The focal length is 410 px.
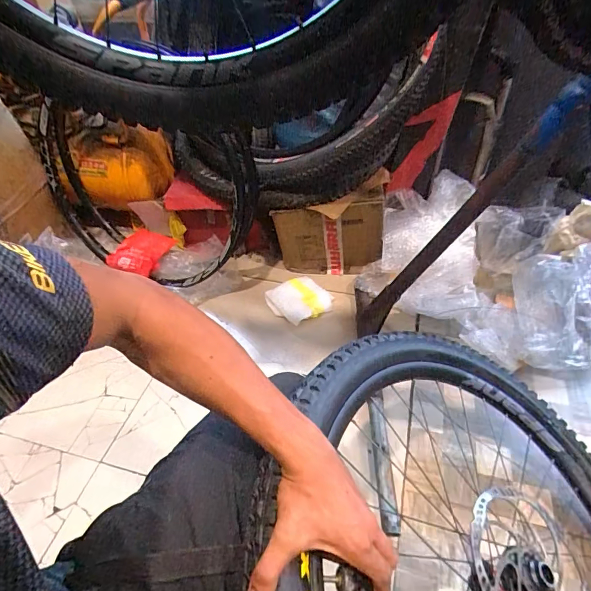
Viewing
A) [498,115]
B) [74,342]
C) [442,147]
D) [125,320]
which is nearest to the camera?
[74,342]

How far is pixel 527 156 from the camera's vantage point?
28.88 inches

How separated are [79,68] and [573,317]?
1004mm

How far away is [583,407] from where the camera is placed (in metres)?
0.87

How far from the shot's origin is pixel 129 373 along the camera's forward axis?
976 millimetres

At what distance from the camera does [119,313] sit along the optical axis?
0.36m

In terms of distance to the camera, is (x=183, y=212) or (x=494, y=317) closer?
(x=494, y=317)

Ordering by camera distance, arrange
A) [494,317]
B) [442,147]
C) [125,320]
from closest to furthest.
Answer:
[125,320], [494,317], [442,147]

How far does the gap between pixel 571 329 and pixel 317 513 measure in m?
0.81

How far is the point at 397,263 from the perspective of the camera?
1081 millimetres

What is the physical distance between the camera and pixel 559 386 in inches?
36.07

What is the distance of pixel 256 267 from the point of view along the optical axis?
123.9cm

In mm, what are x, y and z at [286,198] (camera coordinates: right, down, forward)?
(-21, -246, 1031)

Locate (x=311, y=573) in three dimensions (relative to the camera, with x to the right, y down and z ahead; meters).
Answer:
(0.015, 0.258, 0.373)

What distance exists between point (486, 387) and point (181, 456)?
51.8 cm

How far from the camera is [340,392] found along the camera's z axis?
0.52 m

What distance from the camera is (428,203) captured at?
1197 mm

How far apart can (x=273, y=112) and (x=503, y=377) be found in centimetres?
59.4

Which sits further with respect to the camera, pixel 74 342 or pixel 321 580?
pixel 321 580

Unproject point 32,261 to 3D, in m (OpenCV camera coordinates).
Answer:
(-0.191, -0.025, 0.297)

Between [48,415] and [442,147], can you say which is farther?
[442,147]

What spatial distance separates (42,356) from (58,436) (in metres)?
0.71

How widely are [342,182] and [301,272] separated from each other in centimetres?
30.5
